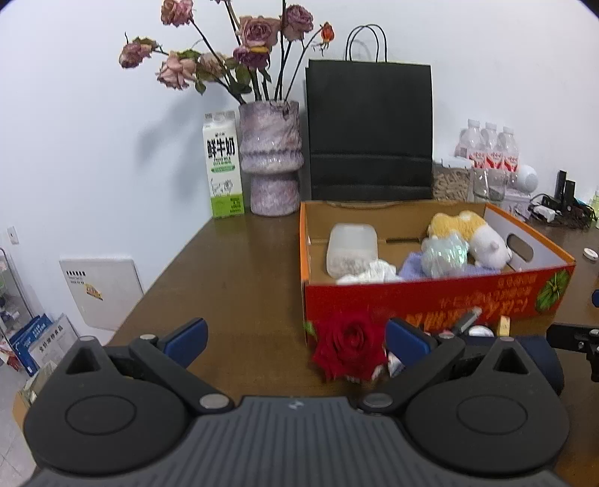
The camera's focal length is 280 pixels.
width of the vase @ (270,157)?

about 12.9 cm

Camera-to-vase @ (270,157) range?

about 53.0 cm

